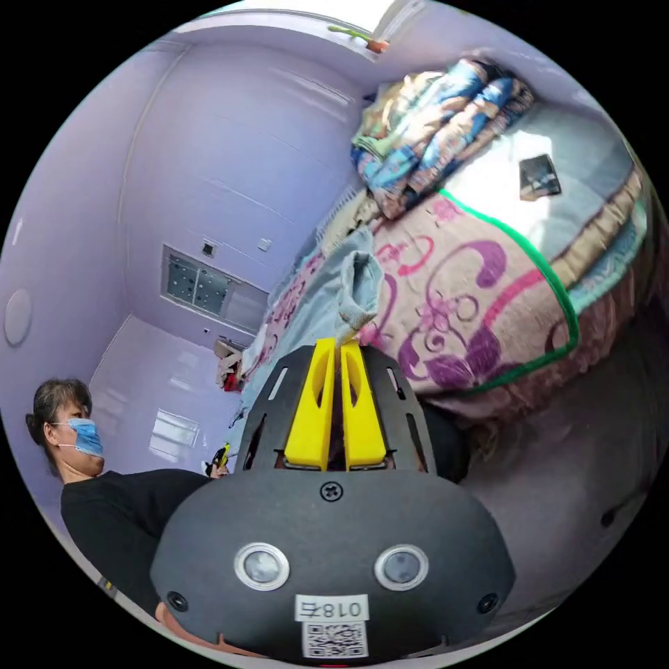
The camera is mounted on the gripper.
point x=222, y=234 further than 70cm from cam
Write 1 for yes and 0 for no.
1

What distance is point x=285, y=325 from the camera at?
111cm.

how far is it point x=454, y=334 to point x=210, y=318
306cm.

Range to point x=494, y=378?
23cm.

